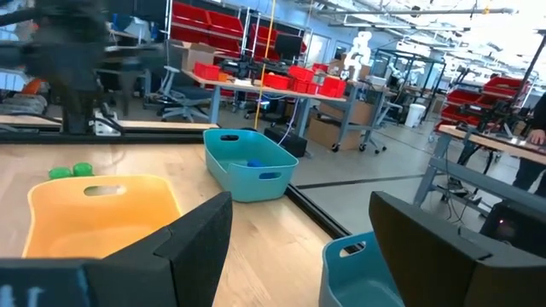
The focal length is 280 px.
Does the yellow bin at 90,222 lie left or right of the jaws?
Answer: Left
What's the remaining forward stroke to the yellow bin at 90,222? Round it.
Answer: ~0.19 m
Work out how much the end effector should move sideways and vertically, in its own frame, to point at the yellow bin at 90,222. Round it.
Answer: Left by 0.24 m, then down by 0.14 m
